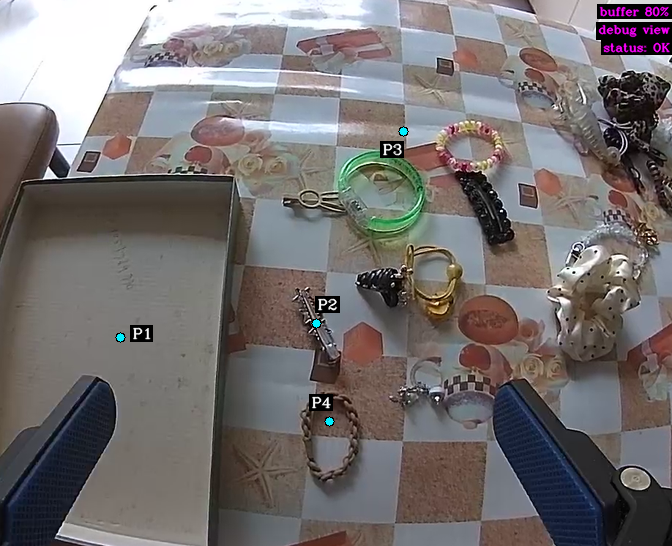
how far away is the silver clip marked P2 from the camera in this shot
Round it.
~13 inches
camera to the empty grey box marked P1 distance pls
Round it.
~13 inches
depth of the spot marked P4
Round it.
~12 inches
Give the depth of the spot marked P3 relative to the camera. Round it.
~17 inches
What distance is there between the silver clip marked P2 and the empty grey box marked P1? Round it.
~6 inches
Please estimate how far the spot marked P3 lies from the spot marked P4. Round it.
~11 inches
